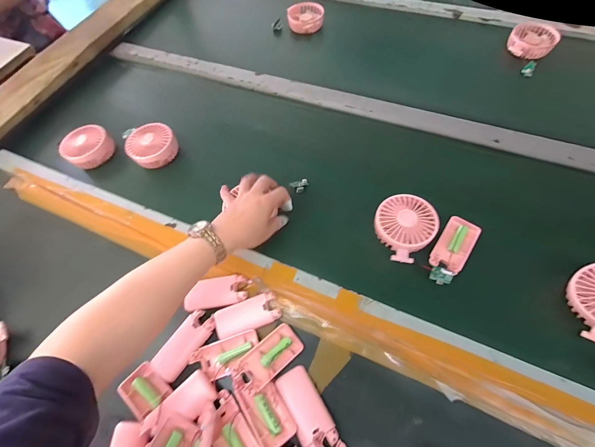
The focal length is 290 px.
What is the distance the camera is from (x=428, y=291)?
58.2cm

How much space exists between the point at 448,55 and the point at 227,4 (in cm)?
67.5

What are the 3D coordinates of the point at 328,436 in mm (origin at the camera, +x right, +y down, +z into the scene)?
(36, 250, 337)

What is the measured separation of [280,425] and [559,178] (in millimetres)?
582

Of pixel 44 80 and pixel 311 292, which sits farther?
pixel 44 80

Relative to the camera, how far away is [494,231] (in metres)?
0.520

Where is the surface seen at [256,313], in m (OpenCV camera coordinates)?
(-0.059, 0.131, 0.418)

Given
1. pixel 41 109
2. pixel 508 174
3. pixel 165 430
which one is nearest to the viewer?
pixel 165 430

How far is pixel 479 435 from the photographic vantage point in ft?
2.000

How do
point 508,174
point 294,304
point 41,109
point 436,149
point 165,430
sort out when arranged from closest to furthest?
1. point 165,430
2. point 294,304
3. point 508,174
4. point 436,149
5. point 41,109

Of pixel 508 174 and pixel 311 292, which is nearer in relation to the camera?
pixel 311 292

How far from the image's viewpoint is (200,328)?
0.413 meters

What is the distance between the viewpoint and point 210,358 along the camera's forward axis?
408mm

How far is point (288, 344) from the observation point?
15.68 inches

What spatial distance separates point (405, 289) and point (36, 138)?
34.72 inches

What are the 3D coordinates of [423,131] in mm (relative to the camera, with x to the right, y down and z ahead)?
(248, -180, 564)

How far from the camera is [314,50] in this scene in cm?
76.9

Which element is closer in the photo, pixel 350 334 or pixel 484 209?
pixel 350 334

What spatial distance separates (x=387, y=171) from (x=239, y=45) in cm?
66.9

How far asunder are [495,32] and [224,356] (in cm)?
88.0

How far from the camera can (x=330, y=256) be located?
648 millimetres

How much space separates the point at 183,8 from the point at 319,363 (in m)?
1.083

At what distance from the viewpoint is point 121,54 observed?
72.6cm
